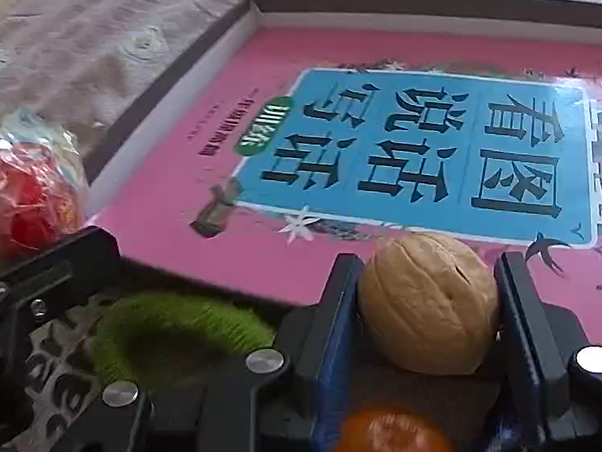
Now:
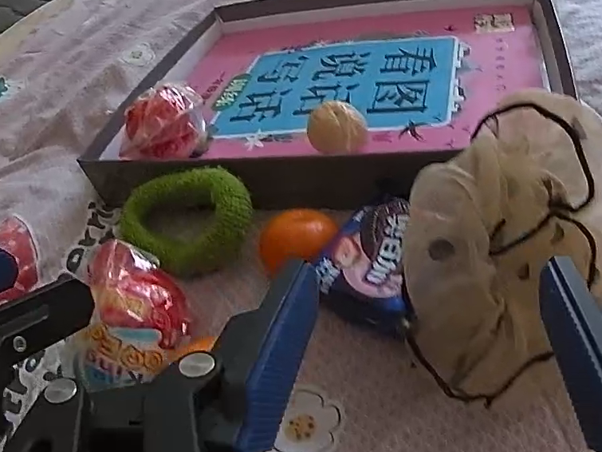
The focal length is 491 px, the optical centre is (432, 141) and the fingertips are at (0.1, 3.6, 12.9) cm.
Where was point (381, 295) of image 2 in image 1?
out of view
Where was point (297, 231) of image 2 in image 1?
out of view
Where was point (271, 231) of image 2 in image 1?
[347, 451]
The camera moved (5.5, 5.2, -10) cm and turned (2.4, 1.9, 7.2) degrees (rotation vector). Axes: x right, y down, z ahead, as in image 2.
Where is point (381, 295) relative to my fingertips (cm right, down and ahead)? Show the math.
In image 1: out of view, so can't triangulate
Depth ≈ 17.7 cm
Right of the camera ≈ -1.9 cm
Down from the camera ≈ 5.7 cm
Offset = (right, down, depth) - fingertips = (-1.9, 5.7, 17.7) - (0.1, 3.6, 12.9) = (-2.0, 2.1, 4.8) cm
Would closing now pinch that exact spot? no
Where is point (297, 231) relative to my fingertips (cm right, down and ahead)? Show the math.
In image 1: out of view, so can't triangulate
Depth ≈ 20.5 cm
Right of the camera ≈ -5.9 cm
Down from the camera ≈ 3.9 cm
Offset = (right, down, depth) - fingertips = (-5.9, 3.9, 20.5) - (0.1, 3.6, 12.9) = (-6.0, 0.3, 7.6) cm
Would closing now pinch that exact spot? no
